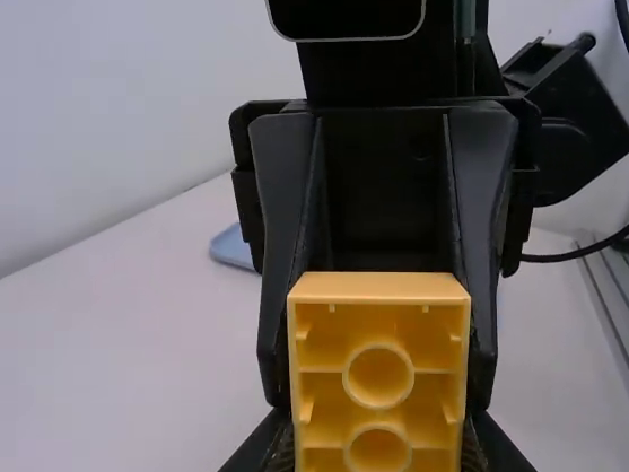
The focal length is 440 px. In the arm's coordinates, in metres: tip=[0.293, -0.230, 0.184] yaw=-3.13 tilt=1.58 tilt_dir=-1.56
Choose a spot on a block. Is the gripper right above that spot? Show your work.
Block: pixel (379, 408)
Where the gripper would land: (373, 422)
Offset right in the picture ≈ -0.001 m
Offset up in the picture ≈ -0.011 m, ignoring height (the point only appears above the landing spot because of the viewpoint)
Picture right, in the arm's axes = (cos(yaw), sin(yaw)) = (cos(-3.13), sin(-3.13)) = (-1.000, -0.012)
Picture up, in the arm's axes = (-sin(yaw), cos(yaw)) = (0.012, -1.000)
Move = offset right · picture right + offset up · picture up = -0.001 · (-1.000, -0.012) + (-0.011) · (0.012, -1.000) = (0.001, 0.011) m
New position = tip + move = (0.293, -0.230) + (0.001, 0.011) = (0.294, -0.219) m
Distance to move = √(0.001² + 0.011²) = 0.011 m
Lined up (within 0.02 m)? 0.011 < 0.02, so yes
